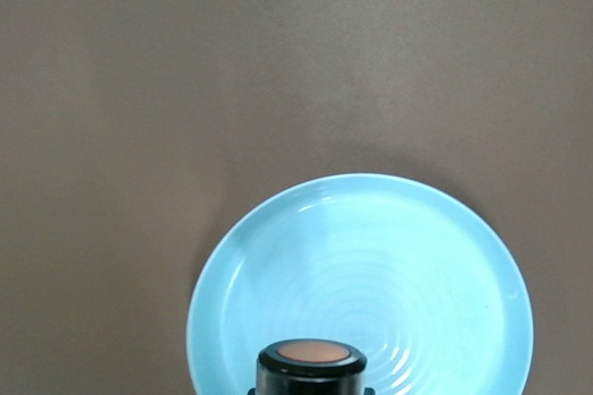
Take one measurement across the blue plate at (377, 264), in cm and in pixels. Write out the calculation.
Actual size: about 18.1 cm
Opposite edges: (196, 286), (532, 336)
Size in pixels = sqrt((532 - 196)^2 + (336 - 286)^2) = 340 px
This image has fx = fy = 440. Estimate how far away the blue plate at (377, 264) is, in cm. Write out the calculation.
Distance from the camera = focal length * actual size / size in pixels = 440 * 18.1 / 340 = 23.4 cm
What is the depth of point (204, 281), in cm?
23.1
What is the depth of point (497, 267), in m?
0.232
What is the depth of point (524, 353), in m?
0.237
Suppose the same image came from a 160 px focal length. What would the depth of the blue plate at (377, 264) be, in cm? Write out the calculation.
Distance from the camera = focal length * actual size / size in pixels = 160 * 18.1 / 340 = 8.5 cm
